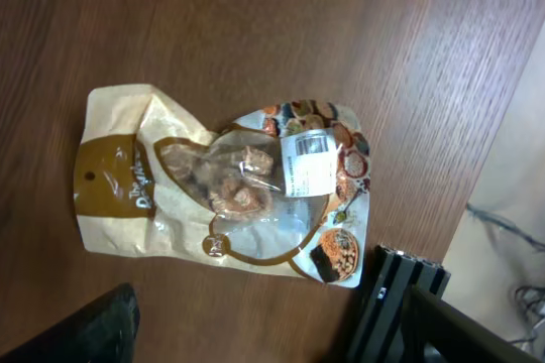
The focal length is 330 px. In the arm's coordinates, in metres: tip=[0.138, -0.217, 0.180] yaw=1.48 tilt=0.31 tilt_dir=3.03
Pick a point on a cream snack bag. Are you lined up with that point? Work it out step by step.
Cream snack bag: pixel (245, 200)
Spot straight below the gripper: (270, 201)
Error right in the image ≈ -0.019 m
Error up in the image ≈ 0.001 m
Image right, in the arm's axes = (cos(yaw), sin(yaw)) = (cos(1.48), sin(1.48)) = (0.091, 0.996)
Image up, in the arm's axes = (-sin(yaw), cos(yaw)) = (-0.996, 0.091)
Move = error right × image right + error up × image up = -0.019 × (0.091, 0.996) + 0.001 × (-0.996, 0.091) = (-0.003, -0.019) m
Goal = tip + move = (0.138, -0.217) + (-0.003, -0.019) = (0.135, -0.236) m
Distance to move = √((-0.003)² + (-0.019)²) = 0.019 m
Lined up (within 0.02 m)? 0.019 < 0.02, so yes
